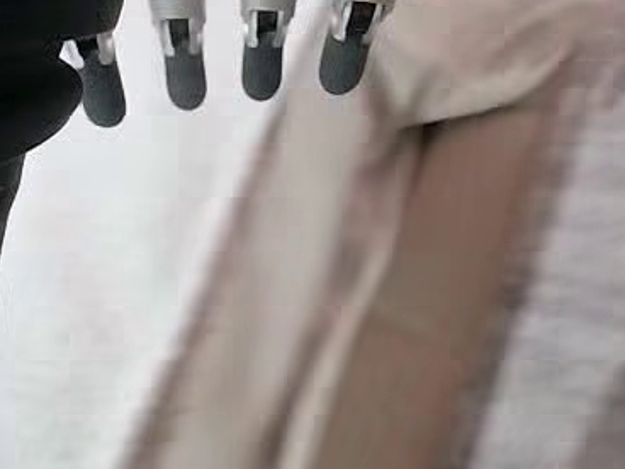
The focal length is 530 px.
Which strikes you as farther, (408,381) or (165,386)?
(408,381)

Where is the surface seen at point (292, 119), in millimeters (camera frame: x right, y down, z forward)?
(-12, -69, 321)

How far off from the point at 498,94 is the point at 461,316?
0.642ft

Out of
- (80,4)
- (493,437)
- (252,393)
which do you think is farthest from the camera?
(493,437)

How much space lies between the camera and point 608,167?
2.388ft

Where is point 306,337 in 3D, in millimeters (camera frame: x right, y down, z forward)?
(-6, 69, 372)

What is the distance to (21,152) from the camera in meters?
0.055

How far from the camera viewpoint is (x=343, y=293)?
411mm

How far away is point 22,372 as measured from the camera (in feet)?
0.813

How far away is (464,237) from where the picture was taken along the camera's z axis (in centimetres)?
46.7

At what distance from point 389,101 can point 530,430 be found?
1.302 ft

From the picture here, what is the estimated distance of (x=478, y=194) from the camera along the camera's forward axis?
1.576ft

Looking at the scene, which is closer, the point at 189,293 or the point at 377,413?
the point at 189,293

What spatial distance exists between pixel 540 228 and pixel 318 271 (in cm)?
42.6

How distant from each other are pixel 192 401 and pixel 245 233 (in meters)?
0.096

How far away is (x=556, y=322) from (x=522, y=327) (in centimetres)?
3.6

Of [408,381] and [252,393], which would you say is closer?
[252,393]

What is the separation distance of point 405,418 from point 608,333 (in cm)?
33.9

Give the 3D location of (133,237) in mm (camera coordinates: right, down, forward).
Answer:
(-95, 2, 275)

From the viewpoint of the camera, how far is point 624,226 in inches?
27.45

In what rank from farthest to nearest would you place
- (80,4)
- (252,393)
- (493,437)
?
(493,437) → (252,393) → (80,4)

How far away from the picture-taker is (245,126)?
30.0 cm

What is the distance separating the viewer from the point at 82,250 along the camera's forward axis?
26.8cm
